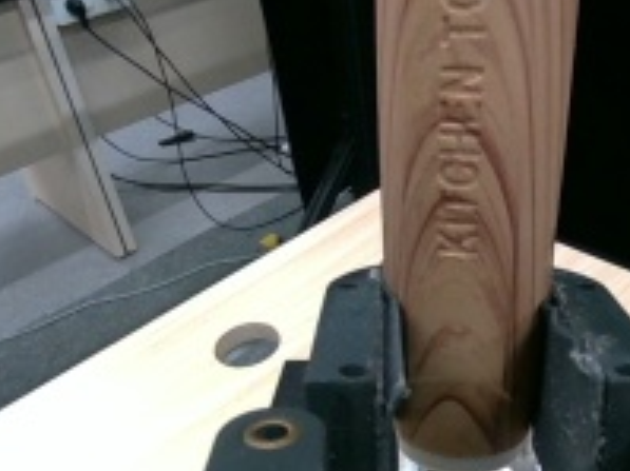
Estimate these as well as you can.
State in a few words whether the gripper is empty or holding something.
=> Holding something
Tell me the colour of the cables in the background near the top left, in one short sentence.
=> Most of the cables there are black.
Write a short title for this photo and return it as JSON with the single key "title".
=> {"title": "Gripper holding a wood-grained object above a table"}
Is the separation between the point at (479, 153) and the camera under 50 mm? Reply YES or NO.
=> NO
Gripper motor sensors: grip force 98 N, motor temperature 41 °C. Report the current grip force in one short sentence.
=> The grip force is 98 N.
